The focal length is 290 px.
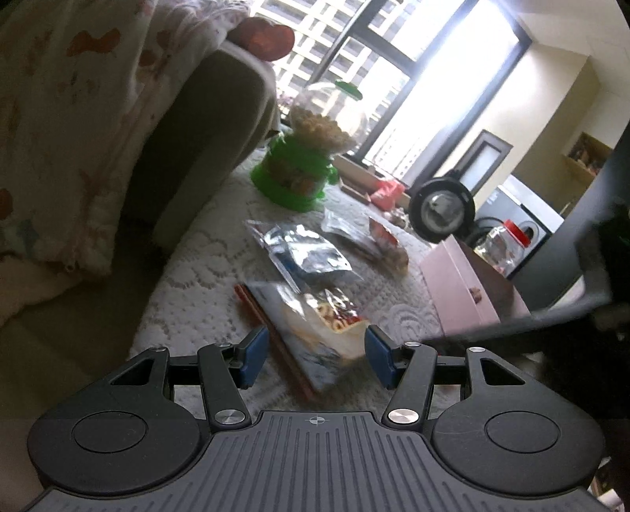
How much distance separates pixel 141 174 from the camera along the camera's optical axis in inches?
9.44

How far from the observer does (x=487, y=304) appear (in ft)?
0.909

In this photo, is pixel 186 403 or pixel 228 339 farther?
pixel 228 339

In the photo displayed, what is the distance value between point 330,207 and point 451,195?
1.816 metres

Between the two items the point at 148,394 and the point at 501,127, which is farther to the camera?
the point at 501,127

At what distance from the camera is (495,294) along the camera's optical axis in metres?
0.437

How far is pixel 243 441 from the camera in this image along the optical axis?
53mm

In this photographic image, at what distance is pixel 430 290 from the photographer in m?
0.364

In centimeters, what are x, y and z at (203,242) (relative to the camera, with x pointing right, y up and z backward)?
(-8.2, 1.3, -20.7)

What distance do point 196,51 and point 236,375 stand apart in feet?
0.910

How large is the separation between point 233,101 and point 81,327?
9.56 inches

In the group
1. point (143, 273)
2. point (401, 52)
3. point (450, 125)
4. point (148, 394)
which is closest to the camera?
point (148, 394)

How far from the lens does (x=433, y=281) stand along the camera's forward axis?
366 mm

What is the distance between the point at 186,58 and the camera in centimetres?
20.6

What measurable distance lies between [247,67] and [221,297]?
0.740 feet

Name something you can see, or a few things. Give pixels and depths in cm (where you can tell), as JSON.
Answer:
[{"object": "clear globe", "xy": [324, 119]}, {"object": "pink box", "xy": [465, 292], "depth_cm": 31.0}, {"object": "red-white packet", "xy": [378, 236], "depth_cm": 34.2}, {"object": "red-lidded jar", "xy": [504, 244], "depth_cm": 44.1}, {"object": "white lace-covered table", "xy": [205, 276]}, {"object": "patterned blanket", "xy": [79, 118]}]

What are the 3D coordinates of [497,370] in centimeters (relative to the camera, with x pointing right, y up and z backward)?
(5.8, -3.5, -7.5)

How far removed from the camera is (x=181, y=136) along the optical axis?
0.244 metres
